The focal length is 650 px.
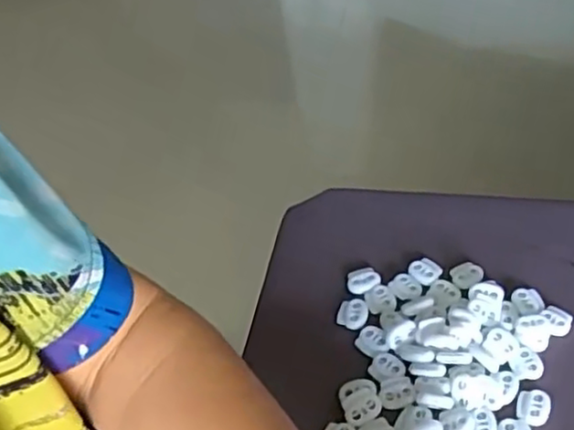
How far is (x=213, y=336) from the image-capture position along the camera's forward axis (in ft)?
1.07

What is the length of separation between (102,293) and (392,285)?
0.19m

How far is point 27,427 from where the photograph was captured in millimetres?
280

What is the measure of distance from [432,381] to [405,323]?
44 millimetres

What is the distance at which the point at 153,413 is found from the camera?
295 millimetres

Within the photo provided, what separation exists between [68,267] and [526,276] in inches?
11.09

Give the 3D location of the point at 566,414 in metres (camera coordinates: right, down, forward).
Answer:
(0.163, 0.117, 0.346)

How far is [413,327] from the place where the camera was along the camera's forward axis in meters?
0.39

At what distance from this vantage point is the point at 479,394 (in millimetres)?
354

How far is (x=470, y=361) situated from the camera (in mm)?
371

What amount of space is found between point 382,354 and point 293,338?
0.191 ft

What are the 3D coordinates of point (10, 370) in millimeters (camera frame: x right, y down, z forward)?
(-97, 59, 264)

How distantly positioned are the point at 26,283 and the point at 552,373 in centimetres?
28.0

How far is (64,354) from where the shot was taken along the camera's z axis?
0.29 meters

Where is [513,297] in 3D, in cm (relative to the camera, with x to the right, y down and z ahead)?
(14.9, 5.4, 40.5)

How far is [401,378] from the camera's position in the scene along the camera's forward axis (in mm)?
377

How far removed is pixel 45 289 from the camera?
0.27 meters

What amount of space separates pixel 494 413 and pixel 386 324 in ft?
0.30
